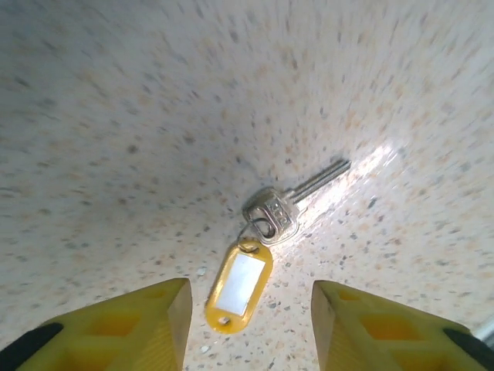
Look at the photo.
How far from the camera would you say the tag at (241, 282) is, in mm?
Approximately 141 mm.

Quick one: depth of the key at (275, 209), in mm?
136 mm, roughly.

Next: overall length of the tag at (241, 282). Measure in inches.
It comes to about 1.9 in.

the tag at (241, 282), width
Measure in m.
It's about 0.023 m across.

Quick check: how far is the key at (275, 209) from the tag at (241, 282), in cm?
Best guess: 3.9 cm.

